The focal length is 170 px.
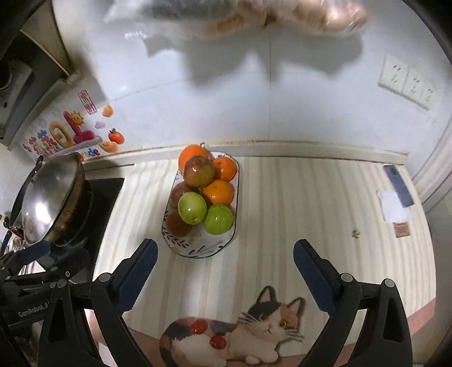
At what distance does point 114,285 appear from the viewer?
0.06 m

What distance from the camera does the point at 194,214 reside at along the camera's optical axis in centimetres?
30.4

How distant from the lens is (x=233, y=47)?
242mm

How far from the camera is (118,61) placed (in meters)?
0.25

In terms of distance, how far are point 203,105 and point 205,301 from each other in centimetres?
41.3

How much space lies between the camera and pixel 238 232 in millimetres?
360

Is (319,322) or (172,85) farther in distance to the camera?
(172,85)

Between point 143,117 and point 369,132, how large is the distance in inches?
24.27

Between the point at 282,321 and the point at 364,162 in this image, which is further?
the point at 364,162

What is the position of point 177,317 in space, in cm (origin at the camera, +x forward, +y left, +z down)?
(27.3, 9.2, 24.5)

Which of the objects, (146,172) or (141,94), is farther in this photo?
(146,172)

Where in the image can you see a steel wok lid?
[47, 197]

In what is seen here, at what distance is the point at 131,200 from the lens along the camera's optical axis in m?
0.45

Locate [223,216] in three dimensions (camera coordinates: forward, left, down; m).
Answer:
(0.322, 0.001, 0.043)

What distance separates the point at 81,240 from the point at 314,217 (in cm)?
63.5

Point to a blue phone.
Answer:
[398, 185]

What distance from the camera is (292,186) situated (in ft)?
1.32

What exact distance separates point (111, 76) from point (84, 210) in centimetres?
35.4

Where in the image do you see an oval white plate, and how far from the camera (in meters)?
(197,249), 0.336 meters

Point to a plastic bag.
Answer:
(254, 14)

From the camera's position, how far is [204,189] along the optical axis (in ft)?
1.19
